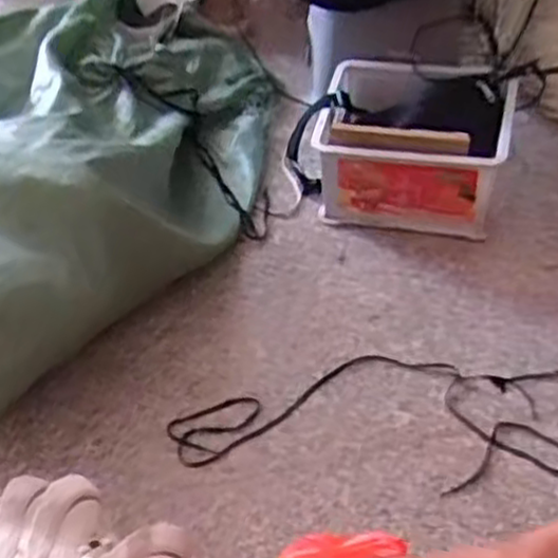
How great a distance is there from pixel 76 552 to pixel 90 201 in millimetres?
475

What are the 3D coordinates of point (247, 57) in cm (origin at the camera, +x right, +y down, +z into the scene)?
(-6.4, -43.6, 166.8)

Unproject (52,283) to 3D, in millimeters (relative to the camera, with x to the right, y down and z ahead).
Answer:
(-302, 8, 1048)

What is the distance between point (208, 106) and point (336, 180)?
418 millimetres

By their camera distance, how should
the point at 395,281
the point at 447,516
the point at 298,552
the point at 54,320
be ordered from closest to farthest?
the point at 298,552, the point at 447,516, the point at 54,320, the point at 395,281

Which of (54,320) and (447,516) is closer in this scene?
(447,516)

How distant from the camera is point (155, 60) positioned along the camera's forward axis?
60.20 inches

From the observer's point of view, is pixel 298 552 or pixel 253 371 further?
pixel 253 371

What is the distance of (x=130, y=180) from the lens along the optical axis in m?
1.13

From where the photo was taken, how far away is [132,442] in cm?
106.6

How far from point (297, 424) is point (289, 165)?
20.62 inches

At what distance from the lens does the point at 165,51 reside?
1.55 m

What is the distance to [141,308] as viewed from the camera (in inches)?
47.11

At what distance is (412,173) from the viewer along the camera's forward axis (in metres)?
1.22

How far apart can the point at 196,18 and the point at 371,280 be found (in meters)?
0.82

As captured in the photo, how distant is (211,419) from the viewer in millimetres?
1068

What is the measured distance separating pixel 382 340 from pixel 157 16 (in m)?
0.95

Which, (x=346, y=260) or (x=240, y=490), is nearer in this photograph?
(x=240, y=490)

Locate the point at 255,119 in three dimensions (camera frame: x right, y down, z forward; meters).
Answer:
(-0.045, -0.288, 1.519)

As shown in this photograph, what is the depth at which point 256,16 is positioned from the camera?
6.547ft

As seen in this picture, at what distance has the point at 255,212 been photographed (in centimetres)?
135.0

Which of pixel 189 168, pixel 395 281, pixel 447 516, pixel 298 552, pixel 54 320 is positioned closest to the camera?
pixel 298 552

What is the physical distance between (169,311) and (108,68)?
1.805 ft
